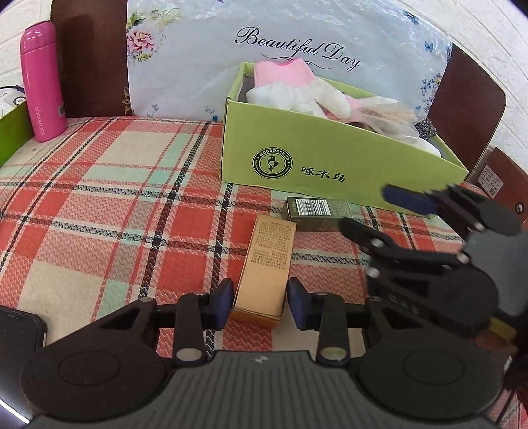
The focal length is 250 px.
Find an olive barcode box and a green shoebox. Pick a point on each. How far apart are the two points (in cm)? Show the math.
Olive barcode box: pixel (315, 213), depth ≈ 20.0 cm
Green shoebox: pixel (330, 165), depth ≈ 21.5 cm
Gap across the image ≈ 4.8 cm
Depth gap = 21.5 - 20.0 = 1.5 cm
Distance = sqrt(gap across the image^2 + depth gap^2) = sqrt(4.8^2 + 1.5^2) = 5.0 cm
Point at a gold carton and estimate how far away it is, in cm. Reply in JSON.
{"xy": [265, 268], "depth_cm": 15.1}
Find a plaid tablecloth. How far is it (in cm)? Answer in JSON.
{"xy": [99, 205], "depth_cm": 18.9}
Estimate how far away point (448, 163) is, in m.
0.20
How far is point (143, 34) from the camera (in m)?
0.23
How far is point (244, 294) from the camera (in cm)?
13.8
